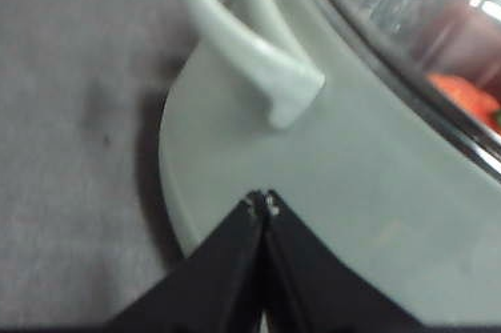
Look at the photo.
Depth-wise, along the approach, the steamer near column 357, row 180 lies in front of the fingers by 5 centimeters.
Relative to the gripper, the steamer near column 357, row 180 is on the right.
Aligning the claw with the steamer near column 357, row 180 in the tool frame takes 3 centimeters to the right and 2 centimeters down.
